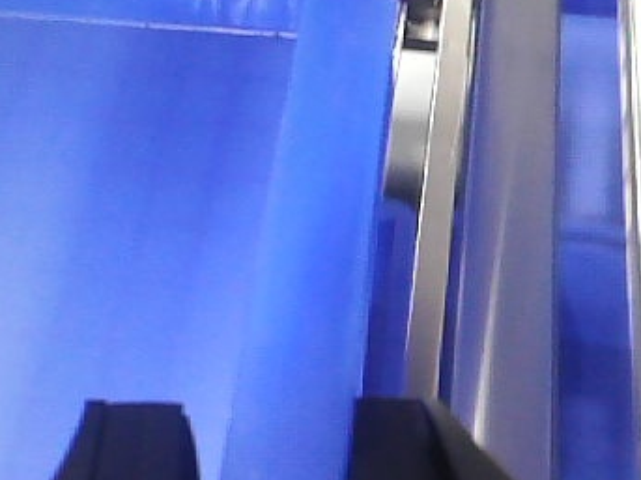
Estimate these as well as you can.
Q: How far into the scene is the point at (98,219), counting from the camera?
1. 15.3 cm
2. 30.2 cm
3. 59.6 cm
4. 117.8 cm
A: 2.
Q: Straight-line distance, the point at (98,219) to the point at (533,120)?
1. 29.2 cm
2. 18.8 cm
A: 2.
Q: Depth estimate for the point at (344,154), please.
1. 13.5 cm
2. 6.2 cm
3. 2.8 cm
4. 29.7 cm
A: 1.
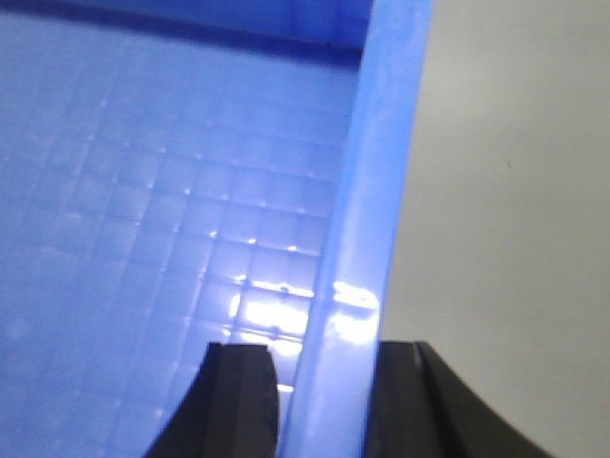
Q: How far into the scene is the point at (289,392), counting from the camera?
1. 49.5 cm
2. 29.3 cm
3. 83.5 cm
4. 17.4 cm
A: 2.
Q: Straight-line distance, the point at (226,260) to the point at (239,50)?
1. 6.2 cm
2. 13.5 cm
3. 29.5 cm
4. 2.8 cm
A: 2.
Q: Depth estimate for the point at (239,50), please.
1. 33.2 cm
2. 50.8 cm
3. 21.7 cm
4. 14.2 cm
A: 1.
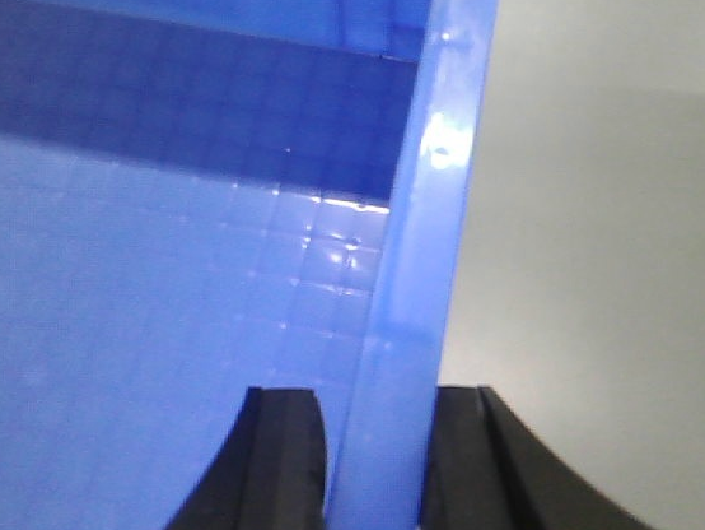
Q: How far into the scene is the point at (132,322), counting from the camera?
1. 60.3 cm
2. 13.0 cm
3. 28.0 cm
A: 3.
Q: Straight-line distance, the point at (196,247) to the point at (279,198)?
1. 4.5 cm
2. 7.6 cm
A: 1.
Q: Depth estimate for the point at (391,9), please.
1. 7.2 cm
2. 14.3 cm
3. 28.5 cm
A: 3.
